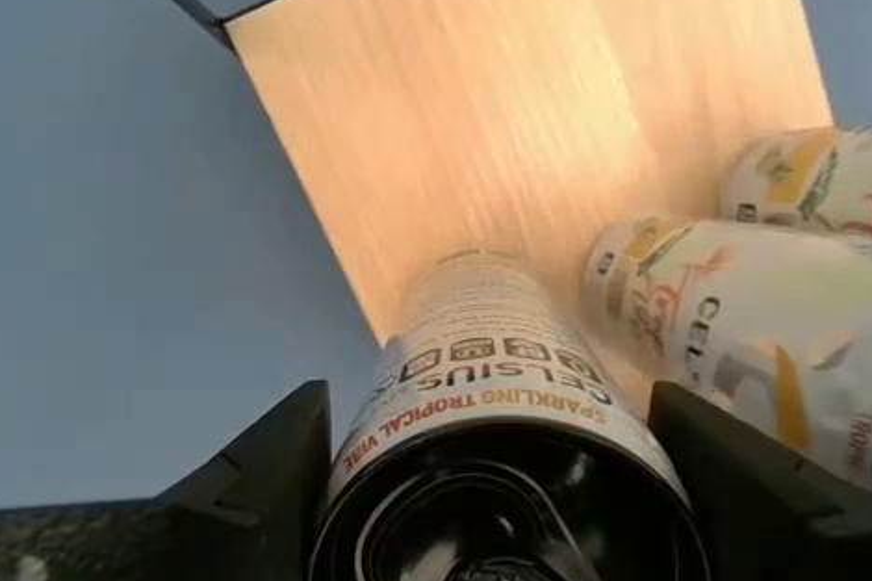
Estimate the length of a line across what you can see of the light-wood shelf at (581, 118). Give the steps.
Actual size ~ 20.0 cm
Edge pixels: (296, 168), (821, 77)
Size in the image = sqrt((821 - 296)**2 + (168 - 77)**2) = 533 px
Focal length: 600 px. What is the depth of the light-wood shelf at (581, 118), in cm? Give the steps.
Distance = focal length * actual size / size in the image = 600 * 20.0 / 533 = 22.5 cm
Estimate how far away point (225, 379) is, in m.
0.269
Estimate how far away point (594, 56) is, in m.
0.217
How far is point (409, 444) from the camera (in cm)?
7.8
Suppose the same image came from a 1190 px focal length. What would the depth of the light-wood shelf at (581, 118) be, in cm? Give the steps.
Distance = focal length * actual size / size in the image = 1190 * 20.0 / 533 = 44.7 cm
